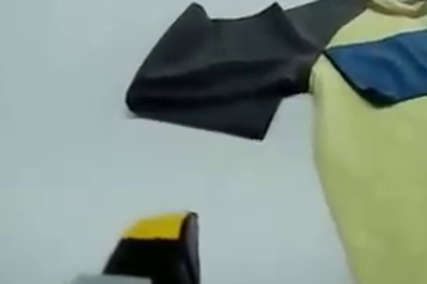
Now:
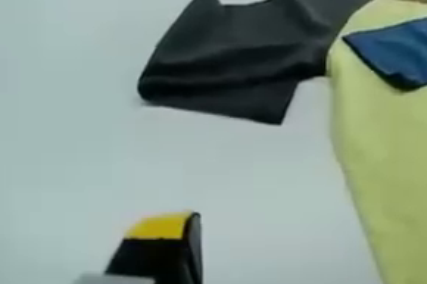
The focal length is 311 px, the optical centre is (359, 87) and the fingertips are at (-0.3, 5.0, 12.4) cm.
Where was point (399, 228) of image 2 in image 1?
[378, 244]
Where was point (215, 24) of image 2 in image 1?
[202, 38]
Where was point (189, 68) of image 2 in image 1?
[175, 82]
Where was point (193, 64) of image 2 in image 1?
[179, 78]
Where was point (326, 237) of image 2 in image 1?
[305, 254]
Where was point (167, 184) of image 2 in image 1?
[152, 194]
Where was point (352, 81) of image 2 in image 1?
[333, 97]
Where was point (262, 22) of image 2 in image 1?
[249, 37]
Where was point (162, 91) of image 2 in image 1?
[149, 105]
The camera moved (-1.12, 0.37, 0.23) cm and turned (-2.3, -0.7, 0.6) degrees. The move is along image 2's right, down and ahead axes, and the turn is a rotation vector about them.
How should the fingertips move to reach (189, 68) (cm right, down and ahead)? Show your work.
Same point in image 1: (175, 82)
Lens distortion: too large to triangulate
Estimated depth ≈ 23.0 cm
Right of the camera ≈ -14.2 cm
Down from the camera ≈ -1.6 cm
Offset = (right, down, depth) - fingertips = (-14.2, -1.6, 23.0) - (-0.3, 5.0, 12.4) = (-13.9, -6.6, 10.6) cm
Is that point where the fingertips would close? no
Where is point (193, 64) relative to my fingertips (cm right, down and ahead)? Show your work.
Same point in image 1: (179, 78)
Lens distortion: too large to triangulate
Estimated depth ≈ 23.2 cm
Right of the camera ≈ -13.8 cm
Down from the camera ≈ -1.9 cm
Offset = (right, down, depth) - fingertips = (-13.8, -1.9, 23.2) - (-0.3, 5.0, 12.4) = (-13.5, -6.9, 10.8) cm
Is that point where the fingertips would close? no
